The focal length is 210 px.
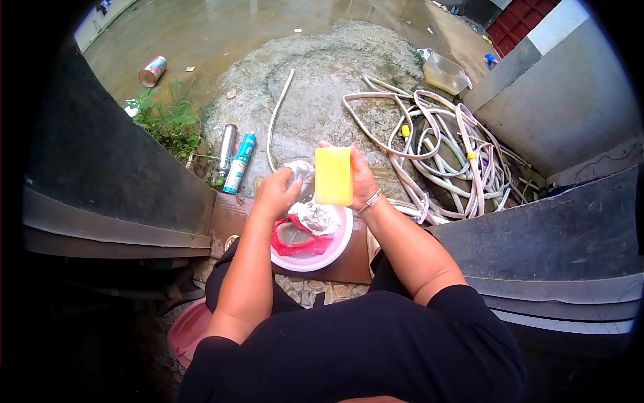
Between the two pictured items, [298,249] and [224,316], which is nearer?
[224,316]

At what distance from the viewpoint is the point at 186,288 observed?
0.65 m

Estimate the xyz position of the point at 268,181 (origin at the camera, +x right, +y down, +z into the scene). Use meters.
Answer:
(-0.131, -0.050, 0.370)

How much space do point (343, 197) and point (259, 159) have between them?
0.68m

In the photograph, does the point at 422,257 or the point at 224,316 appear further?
the point at 422,257

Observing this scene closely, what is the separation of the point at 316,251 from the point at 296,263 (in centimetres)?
10.1

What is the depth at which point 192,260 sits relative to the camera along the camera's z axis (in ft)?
2.21

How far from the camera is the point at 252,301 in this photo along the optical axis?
0.879 ft

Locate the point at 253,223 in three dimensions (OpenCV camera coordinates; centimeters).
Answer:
(-14.6, 2.7, 33.6)

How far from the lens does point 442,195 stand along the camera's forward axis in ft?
3.21

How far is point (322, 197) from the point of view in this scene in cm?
37.6

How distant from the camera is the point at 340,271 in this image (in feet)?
2.63

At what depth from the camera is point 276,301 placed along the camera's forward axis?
44.7 centimetres

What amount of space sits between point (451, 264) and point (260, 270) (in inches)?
12.70

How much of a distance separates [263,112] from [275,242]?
69.5cm

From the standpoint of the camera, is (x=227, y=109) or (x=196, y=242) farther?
(x=227, y=109)

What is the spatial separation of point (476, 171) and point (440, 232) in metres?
0.50

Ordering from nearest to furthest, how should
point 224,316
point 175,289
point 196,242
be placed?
point 224,316, point 196,242, point 175,289

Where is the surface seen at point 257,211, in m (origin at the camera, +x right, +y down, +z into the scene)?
(-0.142, 0.005, 0.346)

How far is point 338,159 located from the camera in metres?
0.36

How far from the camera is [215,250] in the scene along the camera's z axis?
71.1cm

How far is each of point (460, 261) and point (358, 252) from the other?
0.40m

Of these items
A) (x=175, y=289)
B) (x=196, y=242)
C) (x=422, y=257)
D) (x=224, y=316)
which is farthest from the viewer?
(x=175, y=289)
